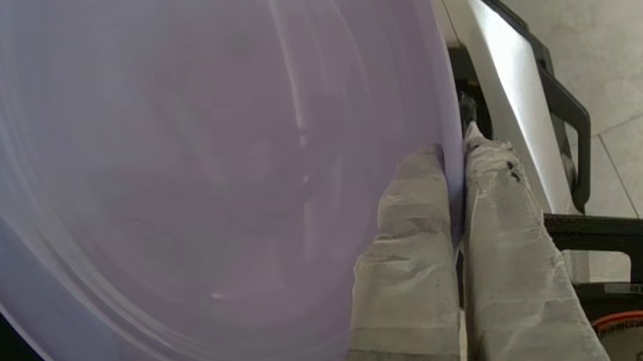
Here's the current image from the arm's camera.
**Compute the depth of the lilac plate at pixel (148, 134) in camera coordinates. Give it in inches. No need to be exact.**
approximately 8 in

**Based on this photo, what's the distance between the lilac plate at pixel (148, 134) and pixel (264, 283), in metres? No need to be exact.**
approximately 0.06 m

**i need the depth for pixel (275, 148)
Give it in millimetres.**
approximately 185 mm

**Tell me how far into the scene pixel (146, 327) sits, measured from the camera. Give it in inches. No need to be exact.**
approximately 8 in

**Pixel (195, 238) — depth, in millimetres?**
approximately 209 mm

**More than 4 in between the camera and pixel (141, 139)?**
yes

